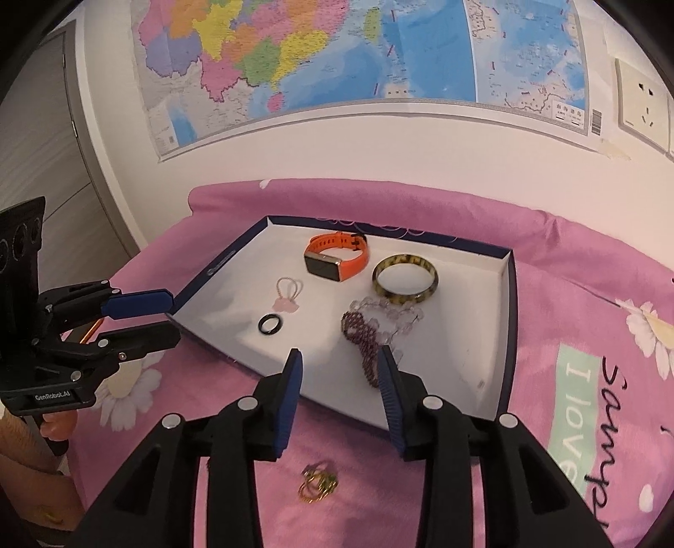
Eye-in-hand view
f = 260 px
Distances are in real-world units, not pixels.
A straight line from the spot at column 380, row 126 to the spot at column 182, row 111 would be 46.2 cm long.
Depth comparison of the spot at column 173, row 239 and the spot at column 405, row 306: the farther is the spot at column 173, row 239.
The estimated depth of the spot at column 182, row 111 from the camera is 39.2 cm.
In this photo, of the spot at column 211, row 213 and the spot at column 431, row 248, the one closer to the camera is the spot at column 431, row 248.
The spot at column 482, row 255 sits 22.1 cm from the camera.
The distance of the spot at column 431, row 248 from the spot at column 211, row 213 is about 45.6 cm.
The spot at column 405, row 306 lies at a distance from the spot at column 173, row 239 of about 45.6 cm.
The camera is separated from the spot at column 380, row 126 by 27.0 cm.
